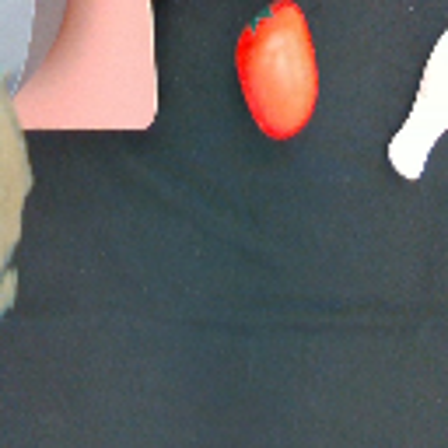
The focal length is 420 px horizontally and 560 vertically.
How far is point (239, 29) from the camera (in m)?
0.32
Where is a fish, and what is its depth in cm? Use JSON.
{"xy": [421, 120], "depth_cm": 33.6}
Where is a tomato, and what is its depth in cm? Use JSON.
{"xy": [278, 68], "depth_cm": 29.1}
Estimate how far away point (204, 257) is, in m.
0.36
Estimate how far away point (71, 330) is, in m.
0.37
